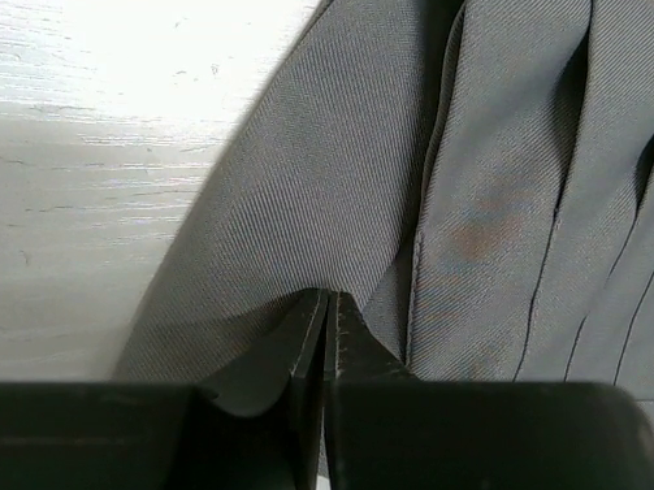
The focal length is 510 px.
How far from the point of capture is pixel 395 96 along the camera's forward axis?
13.6 centimetres

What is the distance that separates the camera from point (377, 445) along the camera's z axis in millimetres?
32

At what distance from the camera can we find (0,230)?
10.6 cm

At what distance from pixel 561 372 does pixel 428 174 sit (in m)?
0.12

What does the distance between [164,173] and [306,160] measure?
35 mm

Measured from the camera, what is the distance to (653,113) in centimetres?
15.7

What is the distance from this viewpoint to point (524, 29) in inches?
5.12

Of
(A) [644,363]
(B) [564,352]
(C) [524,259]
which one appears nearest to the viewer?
(C) [524,259]

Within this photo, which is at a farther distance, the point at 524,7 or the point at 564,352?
the point at 564,352

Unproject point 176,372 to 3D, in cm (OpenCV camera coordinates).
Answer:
(-3.8, 3.2, 13.1)

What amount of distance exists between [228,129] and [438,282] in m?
0.07

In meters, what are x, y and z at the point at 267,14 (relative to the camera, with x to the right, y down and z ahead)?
(-0.014, -0.053, 0.118)

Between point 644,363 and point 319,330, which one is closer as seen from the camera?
point 319,330

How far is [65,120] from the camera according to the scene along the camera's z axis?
0.344 ft

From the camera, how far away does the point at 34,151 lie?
0.10 metres

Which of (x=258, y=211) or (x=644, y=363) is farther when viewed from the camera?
(x=644, y=363)

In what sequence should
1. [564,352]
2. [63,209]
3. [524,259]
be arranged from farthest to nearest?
[564,352] > [524,259] > [63,209]

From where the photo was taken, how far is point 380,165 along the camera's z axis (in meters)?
0.14

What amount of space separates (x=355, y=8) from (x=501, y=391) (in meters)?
0.11

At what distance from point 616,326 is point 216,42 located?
0.643ft

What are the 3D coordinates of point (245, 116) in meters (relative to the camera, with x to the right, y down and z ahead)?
(-0.020, -0.031, 0.123)

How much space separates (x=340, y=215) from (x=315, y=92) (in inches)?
1.27

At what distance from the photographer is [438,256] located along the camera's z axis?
0.15 m
